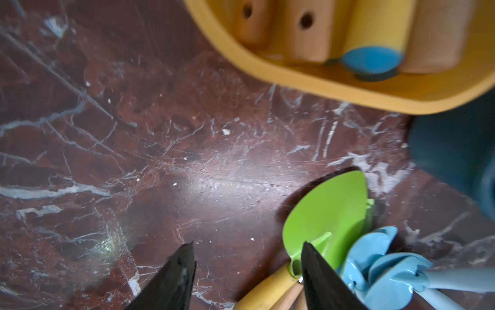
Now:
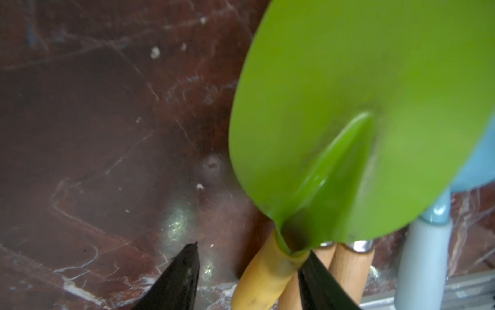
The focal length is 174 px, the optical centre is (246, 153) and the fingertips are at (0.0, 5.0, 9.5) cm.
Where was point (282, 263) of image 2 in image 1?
[288, 280]
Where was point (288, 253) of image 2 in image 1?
[292, 275]
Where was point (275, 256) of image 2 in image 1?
[285, 276]
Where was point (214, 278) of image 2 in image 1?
[225, 297]
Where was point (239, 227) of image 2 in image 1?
[258, 265]
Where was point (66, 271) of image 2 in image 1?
[143, 268]
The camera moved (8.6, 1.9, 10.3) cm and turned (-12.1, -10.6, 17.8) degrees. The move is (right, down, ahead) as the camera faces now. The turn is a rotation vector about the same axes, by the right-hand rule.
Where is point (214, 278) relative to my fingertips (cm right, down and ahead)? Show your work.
Same point in image 1: (225, 297)
Lens distortion: small
Without the rotation = (225, 297) rotated by (12.1, 10.6, -17.8) degrees = (292, 241)
Parallax in x = 292 - 214 = 78 px
Pixels from centre = 292 - 246 = 46 px
Depth = (focal length * move right - pixels from centre * move ahead) / parallax = (174 * 8.6 - 46 * 10.3) / 78 = (1496.4 - 473.8) / 78 = 1022.6 / 78 = 13.1 cm
Right of the camera ≈ -2.4 cm
Down from the camera ≈ 8.8 cm
From the fingertips = (right, down, depth) - fingertips = (-2.4, 8.8, 13.1) - (0.0, 5.0, 9.5) = (-2.4, 3.8, 3.6) cm
Is that point where the fingertips would close? no
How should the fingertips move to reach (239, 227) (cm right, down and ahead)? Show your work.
Same point in image 1: (258, 265)
Lens distortion: small
Without the rotation = (258, 265) rotated by (12.1, 10.6, -17.8) degrees = (315, 210)
Parallax in x = 315 - 239 = 76 px
Pixels from centre = 315 - 246 = 69 px
Depth = (focal length * move right - pixels from centre * move ahead) / parallax = (174 * 8.6 - 69 * 10.3) / 76 = (1496.4 - 710.7) / 76 = 785.7 / 76 = 10.3 cm
Right of the camera ≈ -0.4 cm
Down from the camera ≈ 4.1 cm
From the fingertips = (right, down, depth) - fingertips = (-0.4, 4.1, 10.3) - (0.0, 5.0, 9.5) = (-0.4, -0.9, 0.8) cm
Is that point where the fingertips would close? maybe
